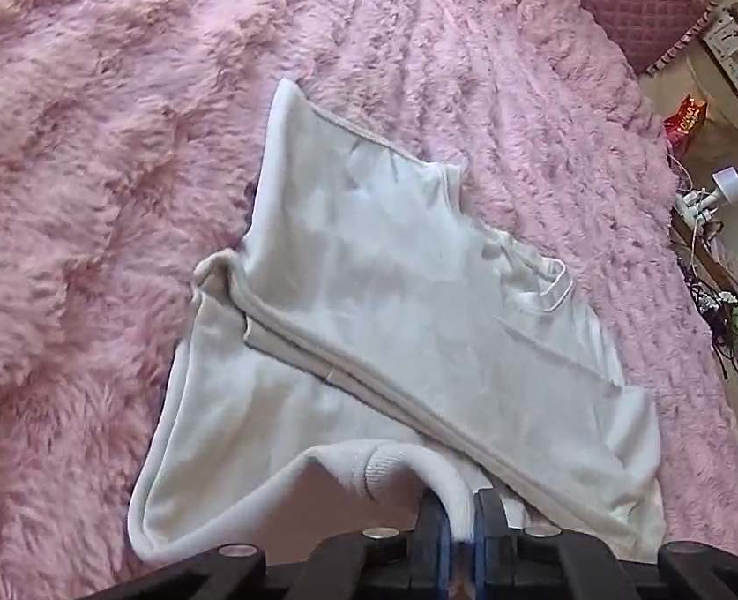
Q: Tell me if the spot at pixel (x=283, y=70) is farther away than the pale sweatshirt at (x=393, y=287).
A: yep
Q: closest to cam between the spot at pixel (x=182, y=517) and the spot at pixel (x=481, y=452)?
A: the spot at pixel (x=182, y=517)
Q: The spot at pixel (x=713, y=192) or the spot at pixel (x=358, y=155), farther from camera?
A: the spot at pixel (x=713, y=192)
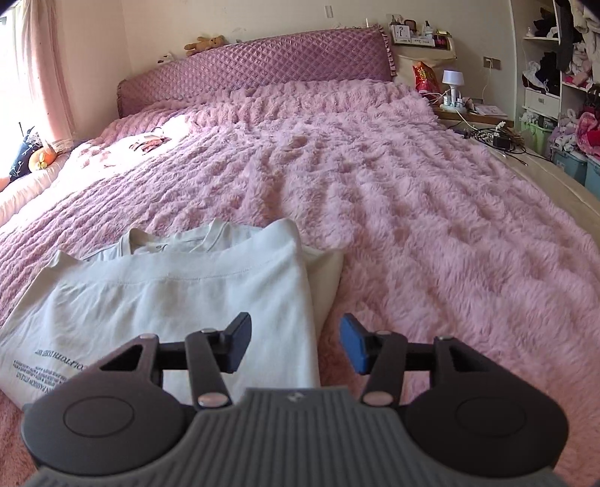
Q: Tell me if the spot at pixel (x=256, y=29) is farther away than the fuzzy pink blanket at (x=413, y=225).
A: yep
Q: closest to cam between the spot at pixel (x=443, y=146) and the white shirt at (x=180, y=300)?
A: the white shirt at (x=180, y=300)
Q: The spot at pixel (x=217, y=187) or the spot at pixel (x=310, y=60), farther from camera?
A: the spot at pixel (x=310, y=60)
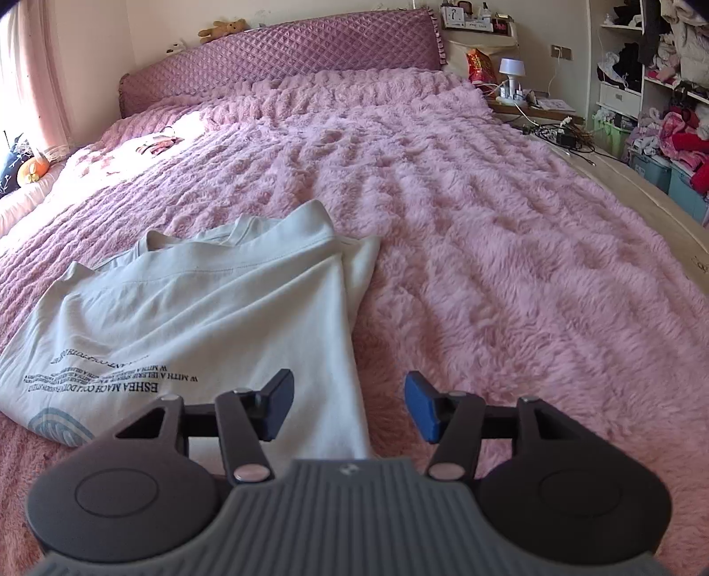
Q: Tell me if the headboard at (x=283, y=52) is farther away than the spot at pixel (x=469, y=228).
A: yep
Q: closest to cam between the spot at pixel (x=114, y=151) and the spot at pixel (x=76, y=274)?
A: the spot at pixel (x=76, y=274)
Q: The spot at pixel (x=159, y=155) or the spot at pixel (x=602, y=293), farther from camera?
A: the spot at pixel (x=159, y=155)
